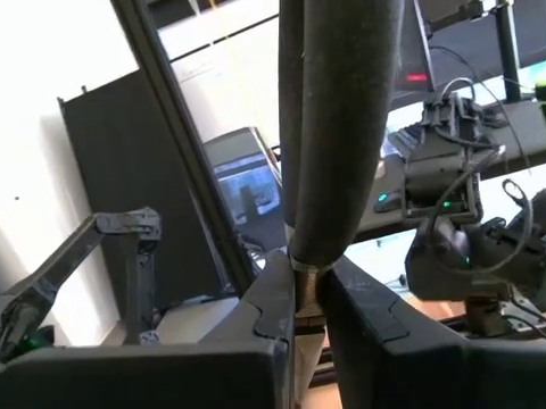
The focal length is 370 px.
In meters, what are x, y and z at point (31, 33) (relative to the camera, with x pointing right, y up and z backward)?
(-1.722, 1.220, -2.609)

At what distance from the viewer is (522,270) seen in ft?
1.203

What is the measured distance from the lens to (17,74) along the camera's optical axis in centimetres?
248.0

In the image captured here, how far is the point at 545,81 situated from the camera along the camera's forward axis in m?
0.245

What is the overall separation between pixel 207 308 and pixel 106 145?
1376 millimetres

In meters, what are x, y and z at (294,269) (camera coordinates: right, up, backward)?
(0.005, -0.016, -0.090)

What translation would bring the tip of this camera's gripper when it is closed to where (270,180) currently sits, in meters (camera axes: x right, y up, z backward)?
(-0.029, 0.183, -2.372)

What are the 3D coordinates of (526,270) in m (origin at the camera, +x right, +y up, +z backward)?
(0.256, -0.067, -0.365)

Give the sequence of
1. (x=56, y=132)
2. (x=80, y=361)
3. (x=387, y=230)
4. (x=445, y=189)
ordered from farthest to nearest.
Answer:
(x=56, y=132) > (x=387, y=230) > (x=445, y=189) > (x=80, y=361)

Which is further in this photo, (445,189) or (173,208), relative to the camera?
(173,208)

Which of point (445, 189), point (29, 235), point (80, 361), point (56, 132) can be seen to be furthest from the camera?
point (56, 132)

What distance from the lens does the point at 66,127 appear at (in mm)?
2718

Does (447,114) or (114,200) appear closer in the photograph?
(447,114)

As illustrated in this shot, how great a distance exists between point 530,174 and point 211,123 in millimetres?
2281

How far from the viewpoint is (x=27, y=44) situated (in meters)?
2.578

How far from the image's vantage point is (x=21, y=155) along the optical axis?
7.938 ft

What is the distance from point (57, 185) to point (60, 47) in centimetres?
105.5

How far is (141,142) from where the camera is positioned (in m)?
2.551

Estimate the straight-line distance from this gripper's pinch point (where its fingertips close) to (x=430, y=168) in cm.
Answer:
33.9

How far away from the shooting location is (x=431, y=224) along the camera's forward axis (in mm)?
368

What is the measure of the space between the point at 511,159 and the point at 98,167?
262.2 cm

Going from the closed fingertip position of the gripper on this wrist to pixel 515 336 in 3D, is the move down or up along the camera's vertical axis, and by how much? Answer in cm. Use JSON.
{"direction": "down", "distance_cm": 19.4}

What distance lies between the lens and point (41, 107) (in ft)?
8.555

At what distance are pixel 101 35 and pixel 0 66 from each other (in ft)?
2.256

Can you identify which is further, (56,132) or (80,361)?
(56,132)

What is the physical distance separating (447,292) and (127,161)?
2585 mm

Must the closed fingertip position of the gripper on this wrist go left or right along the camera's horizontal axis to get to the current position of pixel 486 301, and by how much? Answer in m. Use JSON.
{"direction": "right", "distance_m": 0.328}
